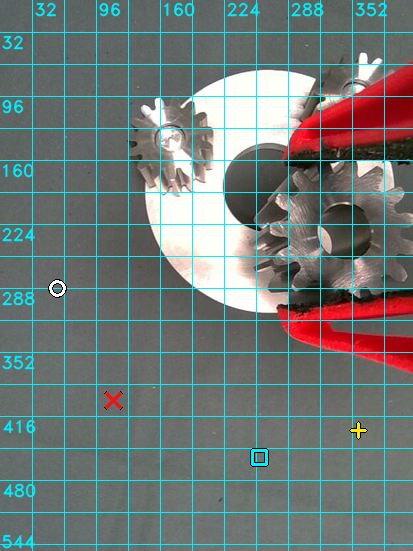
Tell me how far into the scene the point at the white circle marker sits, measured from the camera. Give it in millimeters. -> 186 millimetres.
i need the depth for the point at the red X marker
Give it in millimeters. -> 179 millimetres.
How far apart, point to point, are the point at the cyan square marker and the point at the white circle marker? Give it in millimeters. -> 142 millimetres.
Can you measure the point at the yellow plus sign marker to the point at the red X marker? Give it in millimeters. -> 131 millimetres.
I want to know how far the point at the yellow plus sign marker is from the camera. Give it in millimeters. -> 173 millimetres.
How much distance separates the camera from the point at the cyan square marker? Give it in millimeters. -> 174 millimetres.
